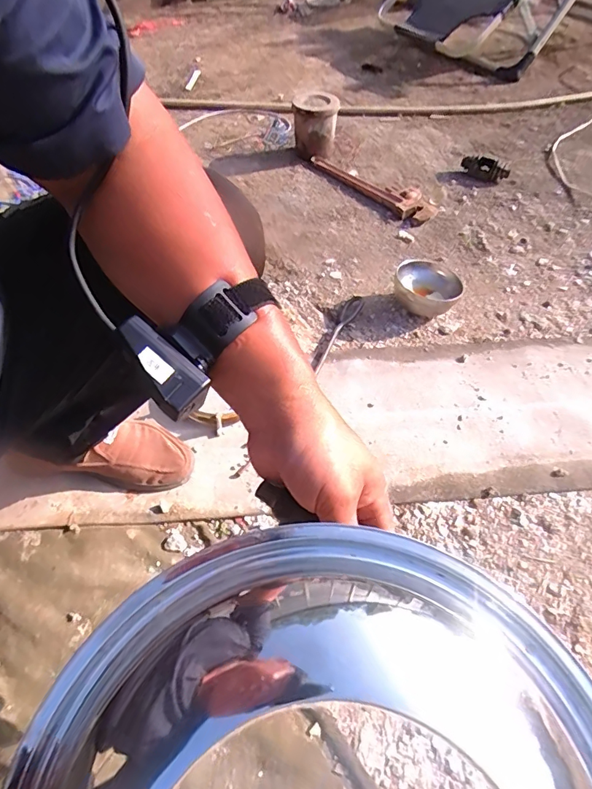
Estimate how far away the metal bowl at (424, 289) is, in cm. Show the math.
Edges: (393, 289), (463, 289)
Real size ≈ 14.0 cm
Size in the image = 463 - 393 = 70 px
Focal length ≈ 440 px
Depth = focal length * real size / size in the image = 440 * 14.0 / 70 = 88.0 cm
